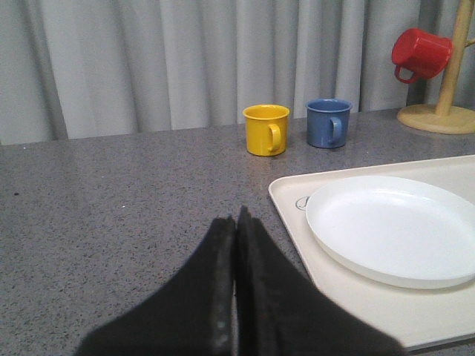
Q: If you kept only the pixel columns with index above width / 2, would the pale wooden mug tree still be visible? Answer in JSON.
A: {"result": "yes"}
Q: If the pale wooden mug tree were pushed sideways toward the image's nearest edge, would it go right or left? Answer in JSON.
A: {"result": "right"}
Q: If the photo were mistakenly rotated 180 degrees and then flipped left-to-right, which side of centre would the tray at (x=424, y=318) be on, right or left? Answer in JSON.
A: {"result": "right"}
